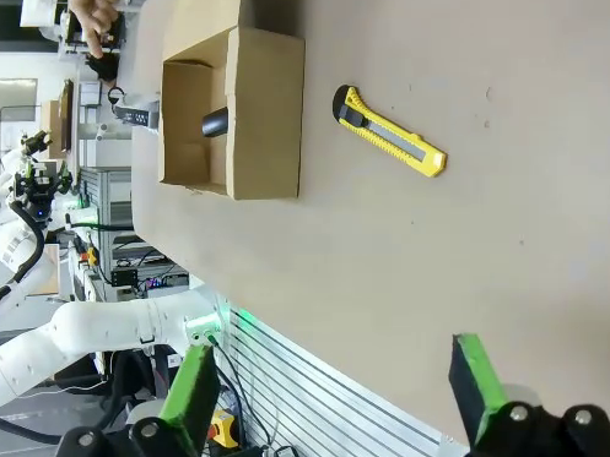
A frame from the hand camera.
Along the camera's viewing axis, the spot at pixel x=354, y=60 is 0.410 metres out.
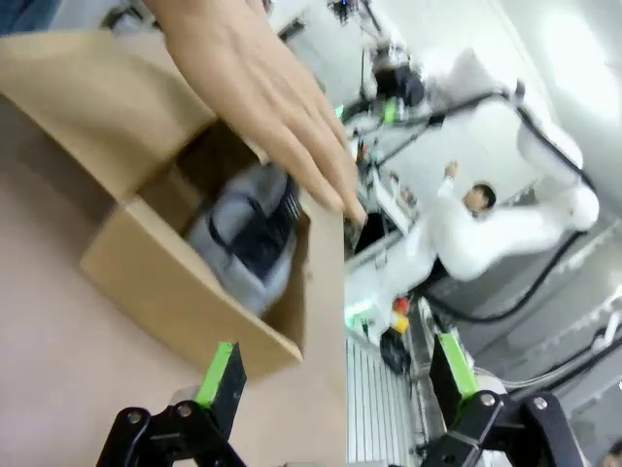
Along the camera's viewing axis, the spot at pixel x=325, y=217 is 0.749 metres out.
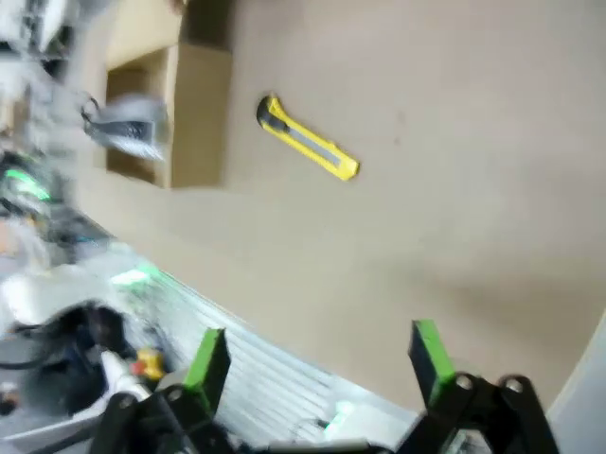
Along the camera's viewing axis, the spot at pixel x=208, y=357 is 0.116 metres out.
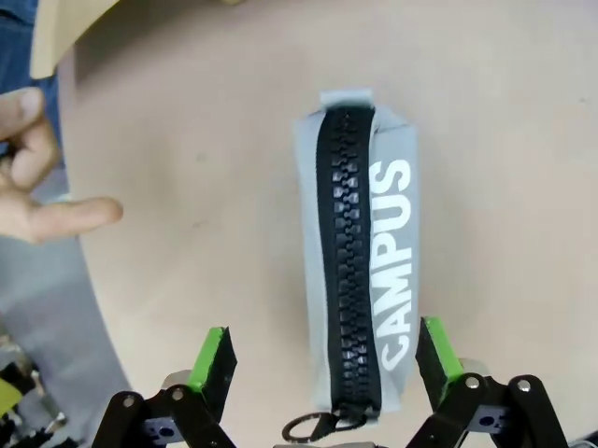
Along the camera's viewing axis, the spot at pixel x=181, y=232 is 0.297 metres out.
